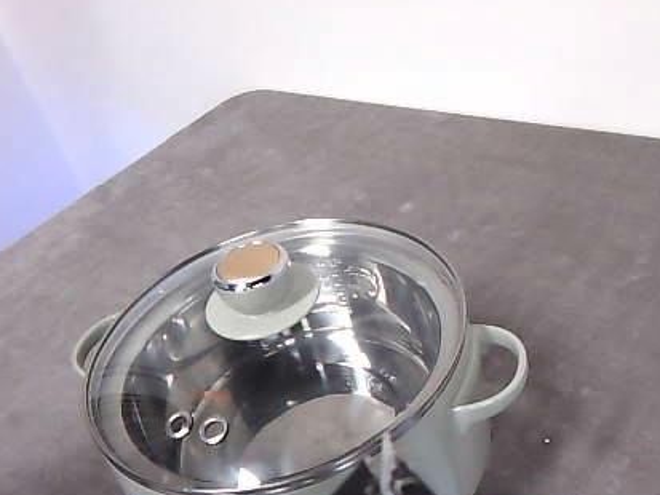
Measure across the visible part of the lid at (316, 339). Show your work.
True size: about 23.1 cm
Opposite edges: (98, 441), (454, 275)
Apparent size = sqrt((454 - 98)^2 + (441 - 275)^2) = 393 px
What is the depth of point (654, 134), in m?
0.785
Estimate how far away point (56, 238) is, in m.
0.863
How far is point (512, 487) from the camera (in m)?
0.495
